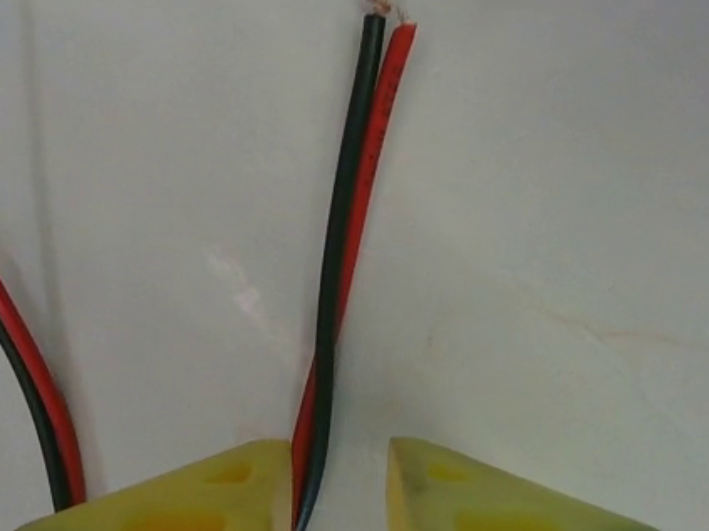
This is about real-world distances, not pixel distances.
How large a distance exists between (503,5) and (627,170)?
0.098ft

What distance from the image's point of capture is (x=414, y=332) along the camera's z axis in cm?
10.8

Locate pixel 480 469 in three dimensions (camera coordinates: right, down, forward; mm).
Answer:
(15, 25, 81)

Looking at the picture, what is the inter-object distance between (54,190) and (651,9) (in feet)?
0.344

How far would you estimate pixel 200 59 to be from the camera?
109 mm

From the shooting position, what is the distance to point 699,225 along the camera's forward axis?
0.094 m

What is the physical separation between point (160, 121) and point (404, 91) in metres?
0.044

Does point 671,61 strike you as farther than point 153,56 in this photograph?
No

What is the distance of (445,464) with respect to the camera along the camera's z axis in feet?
0.278

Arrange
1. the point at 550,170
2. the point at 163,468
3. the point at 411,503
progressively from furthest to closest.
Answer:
the point at 163,468 → the point at 550,170 → the point at 411,503

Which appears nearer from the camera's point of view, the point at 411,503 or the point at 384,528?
the point at 411,503

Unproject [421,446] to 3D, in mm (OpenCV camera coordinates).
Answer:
(9, 23, 87)

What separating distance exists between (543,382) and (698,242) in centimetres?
3.0

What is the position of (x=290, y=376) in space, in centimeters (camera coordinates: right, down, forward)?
(-1.1, 1.9, 11.6)

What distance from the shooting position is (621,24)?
9.1 cm

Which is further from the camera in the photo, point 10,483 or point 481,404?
point 10,483

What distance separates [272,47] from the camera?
0.345 ft

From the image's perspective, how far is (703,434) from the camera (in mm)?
99

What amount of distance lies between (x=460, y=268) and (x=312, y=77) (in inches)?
1.51

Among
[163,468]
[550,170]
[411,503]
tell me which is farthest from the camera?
[163,468]

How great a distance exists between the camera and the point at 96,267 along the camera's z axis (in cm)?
12.3

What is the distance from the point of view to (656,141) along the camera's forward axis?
0.306ft

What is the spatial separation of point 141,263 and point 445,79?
0.063 meters
